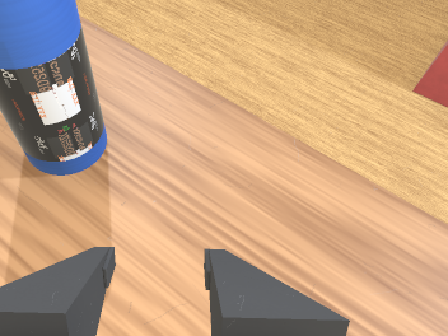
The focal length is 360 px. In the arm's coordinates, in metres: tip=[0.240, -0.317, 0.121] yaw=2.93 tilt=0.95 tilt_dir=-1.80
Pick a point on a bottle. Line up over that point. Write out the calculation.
Bottle: pixel (29, 55)
Going straight down, the gripper lands at: (162, 294)
Offset right in the picture: about -0.059 m
Offset up in the picture: about 0.078 m
Picture right, in the arm's axes = (cos(yaw), sin(yaw)) = (cos(2.93), sin(2.93)) = (-0.978, 0.210)
Picture up, in the arm's axes = (-sin(yaw), cos(yaw)) = (-0.210, -0.978)
Move = offset right * picture right + offset up * picture up = -0.059 * (-0.978, 0.210) + 0.078 * (-0.210, -0.978) = (0.041, -0.089) m
Target = tip + move = (0.240, -0.317) + (0.041, -0.089) = (0.281, -0.406) m
Distance to move = sqrt(0.041^2 + (-0.089)^2) = 0.098 m
Lined up before moving (within 0.02 m)? 0.098 >= 0.02, so no
